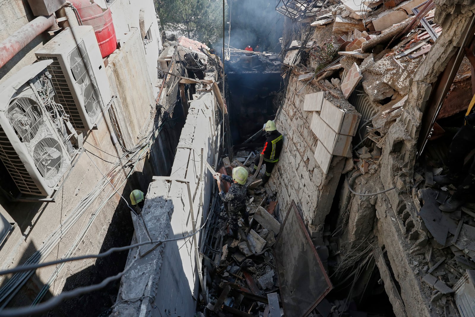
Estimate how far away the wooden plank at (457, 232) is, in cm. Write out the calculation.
Endpoints: (462, 218), (453, 244)
True size ≈ 27.6 cm
Apparent size = √((462 − 453)² + (244 − 218)²) = 28 px
Focal length ≈ 290 px
Distance = focal length × true size ÷ apparent size = 290 × 27.6 ÷ 28 = 285.9 cm
